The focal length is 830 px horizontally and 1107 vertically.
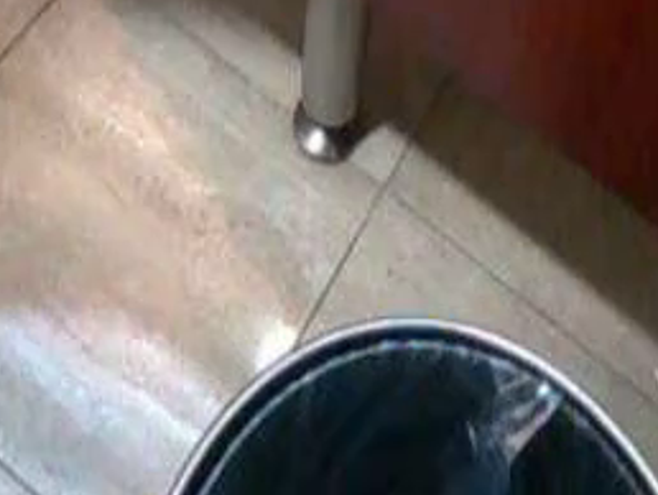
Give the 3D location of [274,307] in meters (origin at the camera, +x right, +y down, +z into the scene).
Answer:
(-0.045, 0.038, 0.695)

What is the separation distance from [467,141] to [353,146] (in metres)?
0.105

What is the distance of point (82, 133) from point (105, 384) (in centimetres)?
17.6

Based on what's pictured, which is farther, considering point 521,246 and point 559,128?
point 521,246

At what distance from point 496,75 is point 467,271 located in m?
0.216

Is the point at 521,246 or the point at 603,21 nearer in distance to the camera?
the point at 603,21

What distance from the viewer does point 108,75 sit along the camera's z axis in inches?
30.38

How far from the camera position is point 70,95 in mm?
761

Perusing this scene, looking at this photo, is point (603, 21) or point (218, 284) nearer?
point (603, 21)

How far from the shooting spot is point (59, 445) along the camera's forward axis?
65.0 centimetres

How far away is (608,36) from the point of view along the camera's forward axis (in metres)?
0.453

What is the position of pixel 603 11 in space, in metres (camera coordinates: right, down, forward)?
(0.149, -0.096, 0.445)

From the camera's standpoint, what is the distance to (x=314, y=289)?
2.303 ft

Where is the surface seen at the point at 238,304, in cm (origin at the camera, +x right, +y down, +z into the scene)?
(-7.4, 3.7, 69.4)

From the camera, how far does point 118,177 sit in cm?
72.9

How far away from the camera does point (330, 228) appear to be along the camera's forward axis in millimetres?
721

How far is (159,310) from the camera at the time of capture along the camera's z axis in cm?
69.4

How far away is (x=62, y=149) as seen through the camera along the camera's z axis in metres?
0.737

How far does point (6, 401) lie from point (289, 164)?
0.272 m

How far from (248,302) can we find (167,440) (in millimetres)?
106

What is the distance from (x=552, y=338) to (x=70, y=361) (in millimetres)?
395
